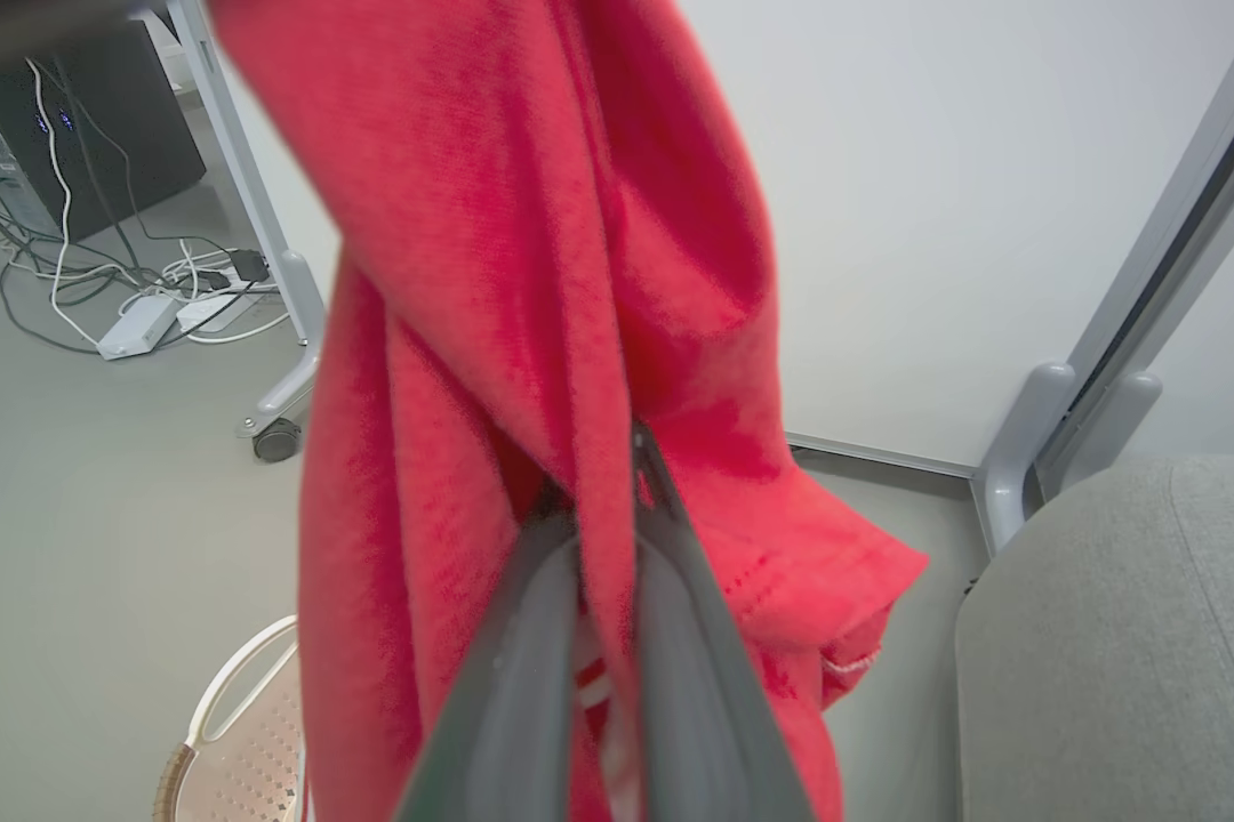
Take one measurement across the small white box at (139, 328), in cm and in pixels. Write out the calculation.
Real size ≈ 15.4 cm
Endpoints: (114, 358), (168, 297)
Size in the image = √((168 - 114)² + (358 - 297)²) = 81 px
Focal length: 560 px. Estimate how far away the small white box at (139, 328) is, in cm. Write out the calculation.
Depth = focal length · real size / size in the image = 560 · 15.4 / 81 = 106.5 cm
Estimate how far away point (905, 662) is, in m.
0.562
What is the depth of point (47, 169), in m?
1.254
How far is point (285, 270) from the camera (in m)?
0.783
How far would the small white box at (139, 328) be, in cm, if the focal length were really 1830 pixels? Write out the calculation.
Depth = focal length · real size / size in the image = 1830 · 15.4 / 81 = 347.9 cm
